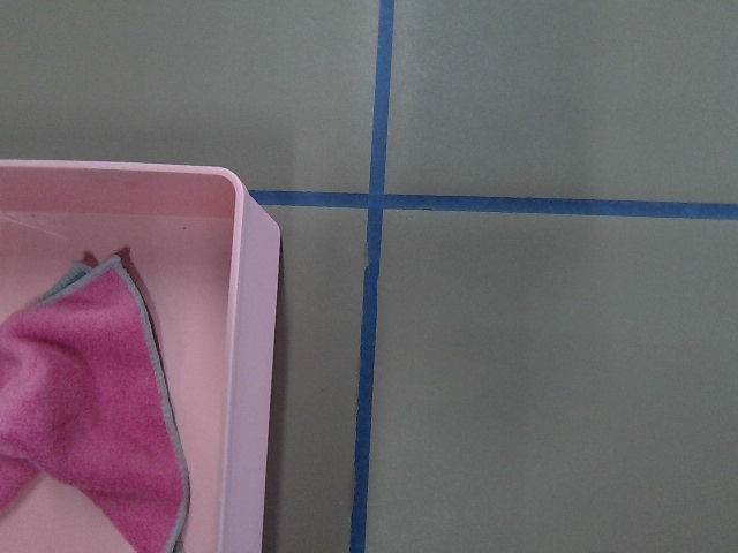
What is the true 3D distance from the spot at pixel x=377, y=455 to the spot at pixel x=225, y=97? A rough figure will do. -> 0.27 metres.
What's the camera's distance to the spot at pixel x=65, y=46? A rough figure will do. -> 0.39 metres.
For this image, determine the depth of the spot at pixel x=308, y=354. A rough figure will do. -> 0.36 metres.
Does the gap between the lens and the spot at pixel x=225, y=97 exceed 0.2 metres? -> Yes.
Let me know the depth of the spot at pixel x=288, y=404. A rough figure will do. -> 0.36 metres.
